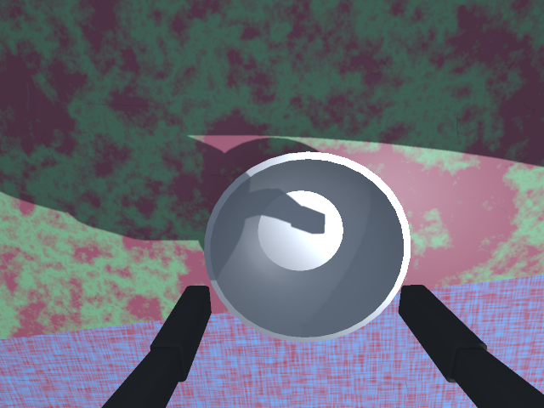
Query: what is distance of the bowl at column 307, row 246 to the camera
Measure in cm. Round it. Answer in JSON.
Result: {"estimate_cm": 15}
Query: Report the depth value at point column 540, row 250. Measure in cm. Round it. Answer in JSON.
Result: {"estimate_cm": 15}
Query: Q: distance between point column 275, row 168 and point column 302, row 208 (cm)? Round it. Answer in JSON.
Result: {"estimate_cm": 4}
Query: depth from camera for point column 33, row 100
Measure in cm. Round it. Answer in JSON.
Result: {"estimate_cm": 14}
